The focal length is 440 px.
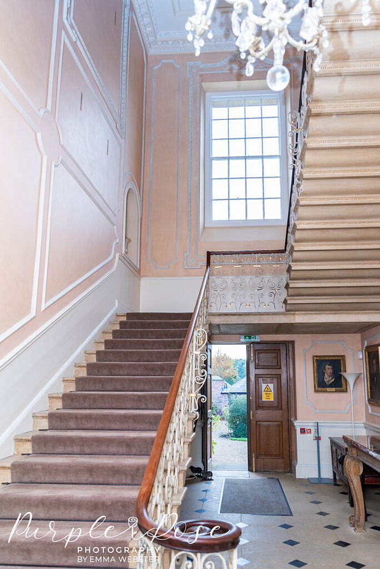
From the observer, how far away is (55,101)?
15.9ft

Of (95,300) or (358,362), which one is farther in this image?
(358,362)

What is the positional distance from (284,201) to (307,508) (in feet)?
19.0

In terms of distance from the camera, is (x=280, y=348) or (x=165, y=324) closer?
(x=165, y=324)

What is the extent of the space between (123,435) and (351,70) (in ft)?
12.2

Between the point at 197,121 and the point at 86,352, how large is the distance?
6003 mm

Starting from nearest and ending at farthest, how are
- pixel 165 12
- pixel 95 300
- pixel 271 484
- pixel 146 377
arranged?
1. pixel 146 377
2. pixel 95 300
3. pixel 271 484
4. pixel 165 12

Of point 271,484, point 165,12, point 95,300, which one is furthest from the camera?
point 165,12

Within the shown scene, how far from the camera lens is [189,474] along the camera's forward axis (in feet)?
26.4

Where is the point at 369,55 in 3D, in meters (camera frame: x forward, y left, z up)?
(3.64, -1.47, 1.89)

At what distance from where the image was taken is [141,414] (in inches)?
169

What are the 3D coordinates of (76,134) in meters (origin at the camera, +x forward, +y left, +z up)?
(5.45, 1.39, 1.85)

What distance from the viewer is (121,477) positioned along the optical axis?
358 cm

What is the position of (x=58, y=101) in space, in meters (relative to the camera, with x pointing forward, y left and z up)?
(4.90, 1.46, 2.02)

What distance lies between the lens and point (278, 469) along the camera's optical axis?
8.59 meters

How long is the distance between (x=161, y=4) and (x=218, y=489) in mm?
9299

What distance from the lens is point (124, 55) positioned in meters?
7.79

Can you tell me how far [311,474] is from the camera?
8.06 m

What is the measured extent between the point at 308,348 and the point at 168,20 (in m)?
7.37

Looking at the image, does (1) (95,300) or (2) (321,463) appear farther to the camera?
(2) (321,463)

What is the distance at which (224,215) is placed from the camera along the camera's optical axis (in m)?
9.53

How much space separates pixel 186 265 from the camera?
8875 mm

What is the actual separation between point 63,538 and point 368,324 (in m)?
5.74
